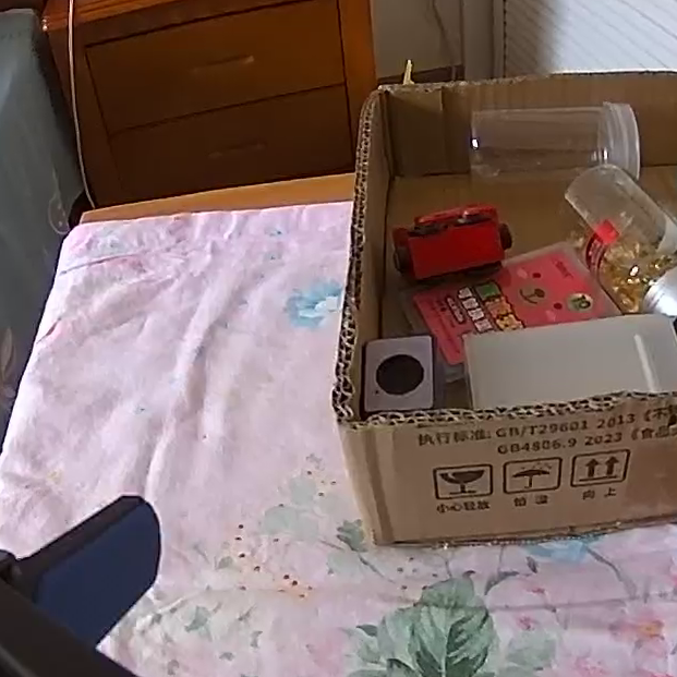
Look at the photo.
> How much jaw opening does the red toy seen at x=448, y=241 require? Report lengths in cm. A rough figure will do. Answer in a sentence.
The width of the red toy seen at x=448, y=241 is 3 centimetres.
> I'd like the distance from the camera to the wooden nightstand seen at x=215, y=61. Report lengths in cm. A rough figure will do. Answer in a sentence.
The distance between the lens and the wooden nightstand seen at x=215, y=61 is 111 centimetres.
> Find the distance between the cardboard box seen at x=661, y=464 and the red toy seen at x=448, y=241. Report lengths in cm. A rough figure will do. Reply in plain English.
Straight-line distance, the cardboard box seen at x=661, y=464 to the red toy seen at x=448, y=241: 14 centimetres.
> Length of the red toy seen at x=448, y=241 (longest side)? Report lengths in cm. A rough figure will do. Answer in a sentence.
End to end, the red toy seen at x=448, y=241 spans about 5 centimetres.
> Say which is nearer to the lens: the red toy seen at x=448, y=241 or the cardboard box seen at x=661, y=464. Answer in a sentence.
Of the red toy seen at x=448, y=241 and the cardboard box seen at x=661, y=464, the shallower in depth is the cardboard box.
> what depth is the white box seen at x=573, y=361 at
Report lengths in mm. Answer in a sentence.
Along the camera's viewing axis, the white box seen at x=573, y=361 is 300 millimetres out.
